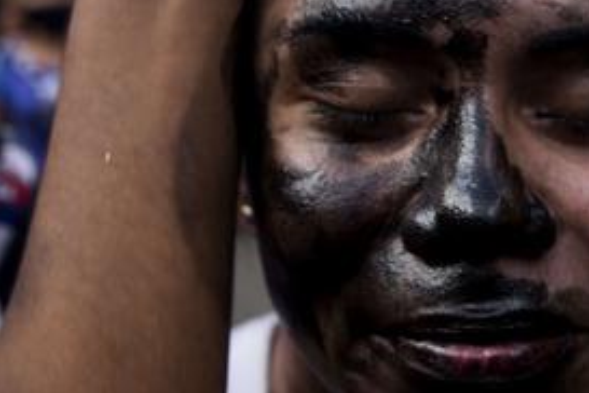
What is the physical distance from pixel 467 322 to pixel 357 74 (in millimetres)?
241

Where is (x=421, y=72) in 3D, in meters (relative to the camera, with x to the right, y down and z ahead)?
(0.11, -0.11, 1.22)

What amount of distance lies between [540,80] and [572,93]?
32 mm

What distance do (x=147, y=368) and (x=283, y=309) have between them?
0.19m

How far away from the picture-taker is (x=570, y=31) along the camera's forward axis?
1204 millimetres

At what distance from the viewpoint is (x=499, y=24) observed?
1195mm

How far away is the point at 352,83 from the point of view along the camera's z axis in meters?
1.24

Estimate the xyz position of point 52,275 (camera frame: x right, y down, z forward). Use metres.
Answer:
(-0.21, 0.07, 1.22)

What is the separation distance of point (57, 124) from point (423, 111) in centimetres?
33

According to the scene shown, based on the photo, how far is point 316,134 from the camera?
125cm

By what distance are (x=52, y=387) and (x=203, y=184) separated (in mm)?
217

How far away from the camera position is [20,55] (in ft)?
19.9

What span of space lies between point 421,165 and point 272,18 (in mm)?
207

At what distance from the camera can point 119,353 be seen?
1181 millimetres

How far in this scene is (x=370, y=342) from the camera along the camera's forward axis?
1230 mm

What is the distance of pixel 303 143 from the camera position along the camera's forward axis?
4.13 feet

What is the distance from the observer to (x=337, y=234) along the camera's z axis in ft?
4.03

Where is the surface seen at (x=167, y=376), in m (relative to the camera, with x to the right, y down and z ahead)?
(-0.11, 0.15, 1.19)
